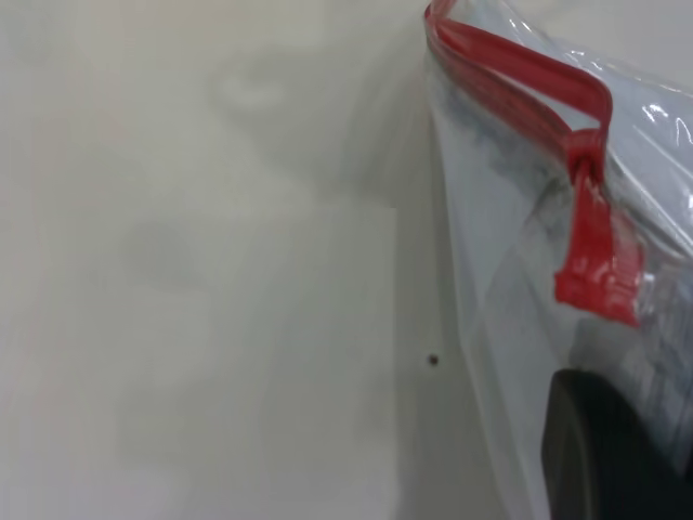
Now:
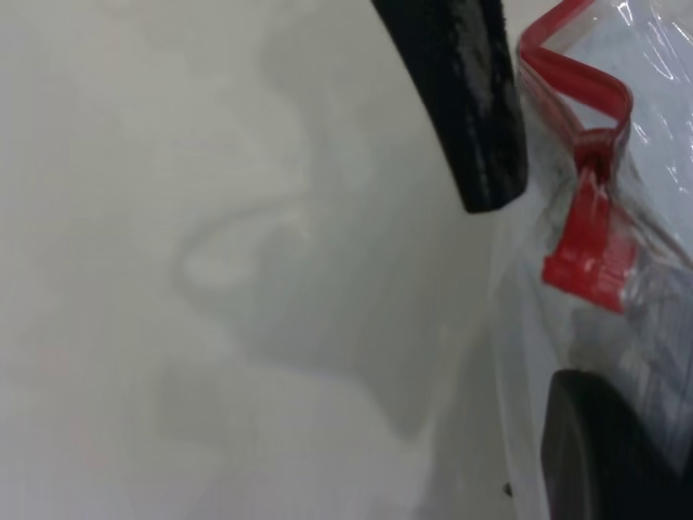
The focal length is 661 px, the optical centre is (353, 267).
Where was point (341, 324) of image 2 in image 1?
[295, 222]
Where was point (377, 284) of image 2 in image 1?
[329, 190]
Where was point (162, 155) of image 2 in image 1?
[137, 71]
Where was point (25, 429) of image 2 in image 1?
out of view
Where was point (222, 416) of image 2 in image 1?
[182, 292]
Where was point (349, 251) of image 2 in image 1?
[305, 162]
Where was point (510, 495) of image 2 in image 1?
[435, 364]
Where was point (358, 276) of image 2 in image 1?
[313, 183]
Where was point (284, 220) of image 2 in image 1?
[247, 132]
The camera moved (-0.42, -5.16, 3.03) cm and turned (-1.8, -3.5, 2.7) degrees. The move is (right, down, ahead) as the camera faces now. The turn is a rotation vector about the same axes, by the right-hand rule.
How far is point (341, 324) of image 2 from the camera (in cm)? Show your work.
Same point in image 1: (295, 222)
Lens distortion: small
Corrected for the turn = (295, 222) rotated by (1.8, 3.5, -2.7) degrees = (333, 203)
Shift in y = 203 - 324 = -121 px
Pixels from centre = 203 - 267 = -64 px
Depth = (focal length * move down - pixels from centre * move ahead) / shift = (661 * (-5.16) - (-64) * 3.03) / (-121) = (-3410.76 - (-193.92)) / (-121) = -3216.84 / (-121) = 26.6 cm
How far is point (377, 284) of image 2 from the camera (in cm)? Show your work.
Same point in image 1: (329, 190)
Lens distortion: small
Corrected for the turn = (329, 190) rotated by (1.8, 3.5, -2.7) degrees = (365, 169)
Shift in y = 169 - 284 = -115 px
Pixels from centre = 169 - 267 = -98 px
Depth = (focal length * move down - pixels from centre * move ahead) / shift = (661 * (-5.16) - (-98) * 3.03) / (-115) = (-3410.76 - (-296.94)) / (-115) = -3113.82 / (-115) = 27.1 cm
